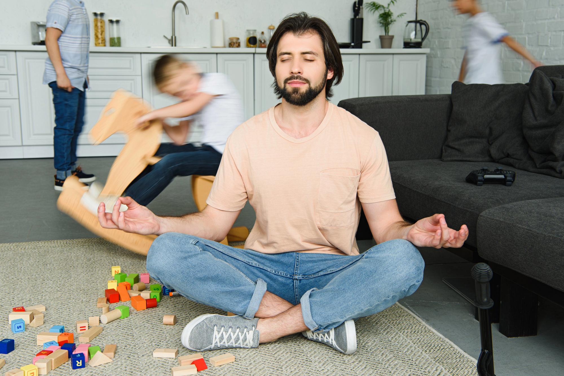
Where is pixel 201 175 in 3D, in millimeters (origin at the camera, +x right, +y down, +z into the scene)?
(-343, -54, 2113)

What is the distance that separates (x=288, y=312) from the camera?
137 cm

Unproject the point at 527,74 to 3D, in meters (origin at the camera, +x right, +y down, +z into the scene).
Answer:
(1.96, -0.90, 3.96)

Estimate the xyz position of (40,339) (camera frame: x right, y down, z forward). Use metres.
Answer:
(-0.68, 0.42, 1.39)

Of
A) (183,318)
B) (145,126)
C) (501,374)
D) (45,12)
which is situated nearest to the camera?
(501,374)

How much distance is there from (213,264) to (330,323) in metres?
0.35

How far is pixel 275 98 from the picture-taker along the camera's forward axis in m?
5.09

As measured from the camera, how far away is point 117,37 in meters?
5.04

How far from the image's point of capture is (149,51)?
185 inches

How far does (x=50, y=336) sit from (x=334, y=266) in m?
0.82

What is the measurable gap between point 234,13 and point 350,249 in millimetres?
4478

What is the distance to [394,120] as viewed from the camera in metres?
2.38

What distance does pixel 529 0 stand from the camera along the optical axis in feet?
12.8

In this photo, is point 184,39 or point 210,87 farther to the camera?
point 184,39

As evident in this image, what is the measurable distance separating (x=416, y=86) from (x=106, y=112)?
3.97 metres

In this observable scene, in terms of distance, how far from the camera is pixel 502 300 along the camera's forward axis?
1.51m

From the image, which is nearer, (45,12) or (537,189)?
(537,189)

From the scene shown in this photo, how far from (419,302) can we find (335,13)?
4561mm

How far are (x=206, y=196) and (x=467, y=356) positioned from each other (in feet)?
4.17

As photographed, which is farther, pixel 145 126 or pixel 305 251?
pixel 145 126

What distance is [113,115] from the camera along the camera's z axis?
6.81 ft

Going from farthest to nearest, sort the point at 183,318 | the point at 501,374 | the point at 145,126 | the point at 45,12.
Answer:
1. the point at 45,12
2. the point at 145,126
3. the point at 183,318
4. the point at 501,374

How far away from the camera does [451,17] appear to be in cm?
498
